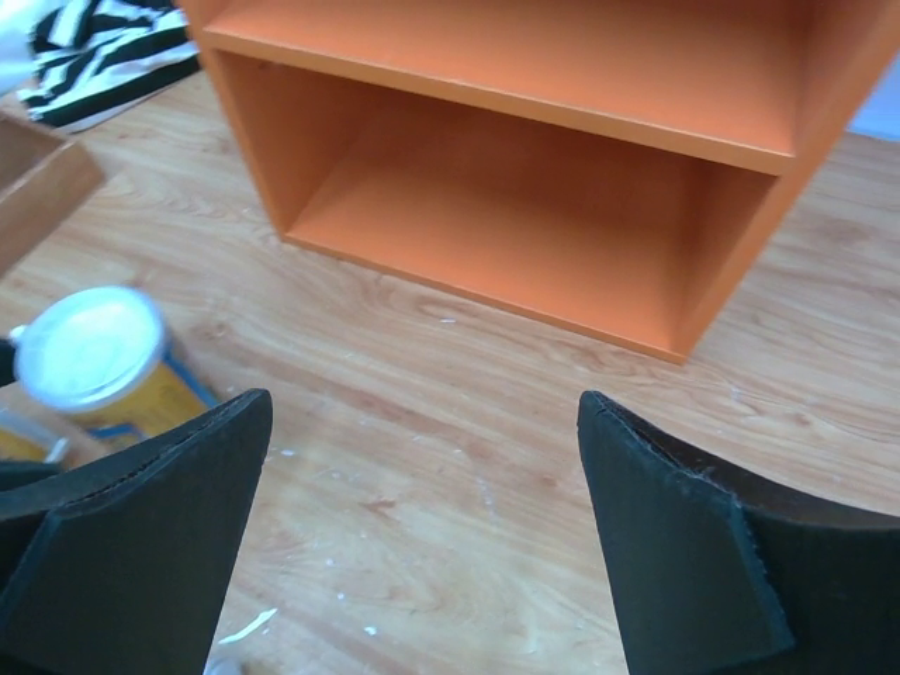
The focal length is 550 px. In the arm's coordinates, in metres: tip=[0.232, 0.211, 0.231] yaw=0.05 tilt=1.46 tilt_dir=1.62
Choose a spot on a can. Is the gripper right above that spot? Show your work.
Can: pixel (101, 357)
Where the gripper would land: (449, 569)
Error right in the picture ≈ -0.155 m
Error up in the picture ≈ 0.065 m
Picture right, in the arm's axes = (cos(yaw), sin(yaw)) = (cos(0.05), sin(0.05)) = (0.999, 0.050)
Picture up, in the arm's axes = (-sin(yaw), cos(yaw)) = (-0.050, 0.999)
Move = error right × picture right + error up × picture up = -0.155 × (0.999, 0.050) + 0.065 × (-0.050, 0.999) = (-0.158, 0.057) m
Goal = tip + move = (0.232, 0.211) + (-0.158, 0.057) = (0.074, 0.268) m
Length of the move = √((-0.158)² + 0.057²) = 0.168 m
Lined up (within 0.02 m)? 0.168 ≥ 0.02, so no
